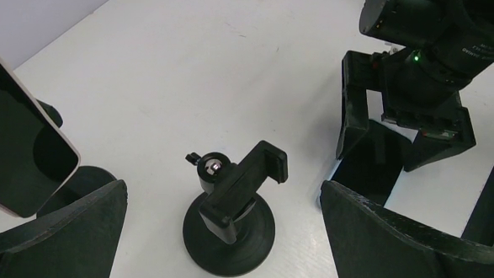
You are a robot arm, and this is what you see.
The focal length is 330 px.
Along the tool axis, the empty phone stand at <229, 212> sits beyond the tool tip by three centimetres.
